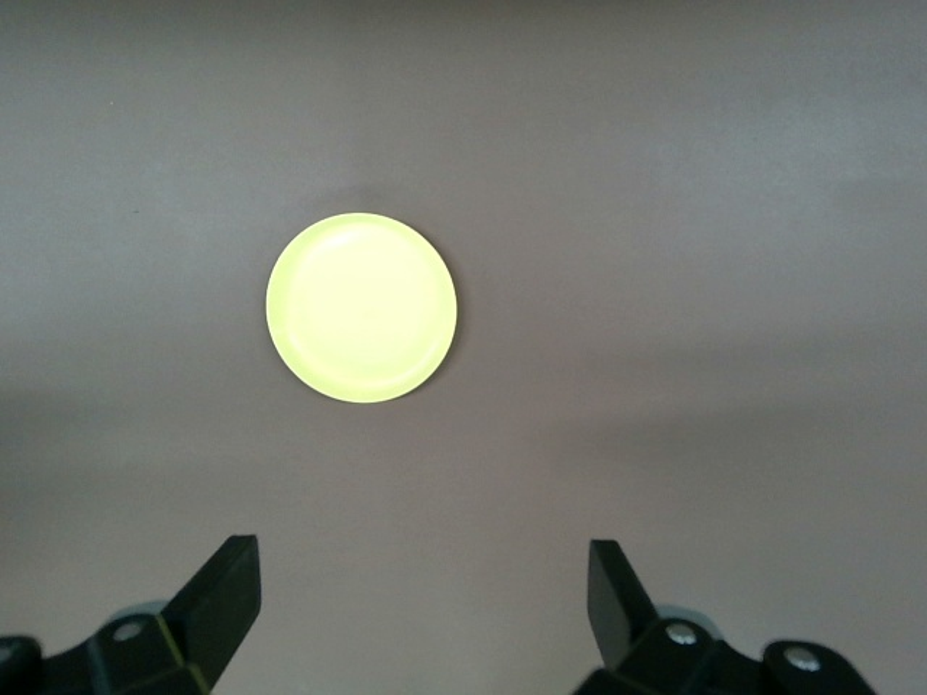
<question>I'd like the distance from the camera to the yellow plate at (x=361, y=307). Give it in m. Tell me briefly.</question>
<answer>The distance from the camera to the yellow plate at (x=361, y=307) is 0.557 meters.</answer>
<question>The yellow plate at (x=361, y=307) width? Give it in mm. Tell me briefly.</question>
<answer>The true width of the yellow plate at (x=361, y=307) is 187 millimeters.</answer>
